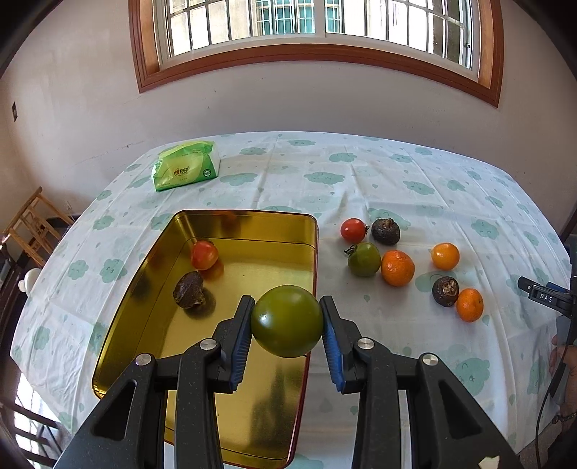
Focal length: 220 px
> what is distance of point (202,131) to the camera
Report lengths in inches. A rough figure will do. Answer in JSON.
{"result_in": 31}
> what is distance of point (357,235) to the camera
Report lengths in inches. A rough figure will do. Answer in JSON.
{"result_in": 10}
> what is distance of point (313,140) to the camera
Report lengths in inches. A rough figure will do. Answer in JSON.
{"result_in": 20}
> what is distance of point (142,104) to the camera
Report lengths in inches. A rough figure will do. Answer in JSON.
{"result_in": 27}
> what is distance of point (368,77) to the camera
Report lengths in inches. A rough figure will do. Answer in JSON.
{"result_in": 22}
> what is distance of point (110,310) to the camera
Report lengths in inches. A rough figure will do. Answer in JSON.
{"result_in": 8}
